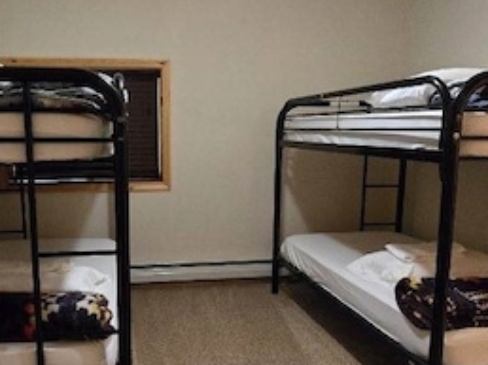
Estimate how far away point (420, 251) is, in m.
2.455
